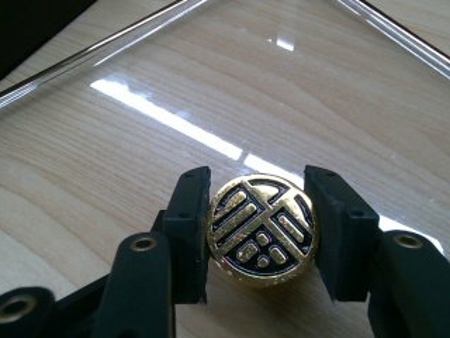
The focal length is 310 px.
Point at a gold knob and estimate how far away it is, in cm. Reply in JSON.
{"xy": [262, 221], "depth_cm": 7.9}
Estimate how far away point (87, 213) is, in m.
0.122
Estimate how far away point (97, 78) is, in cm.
15.4
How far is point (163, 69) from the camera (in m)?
0.155
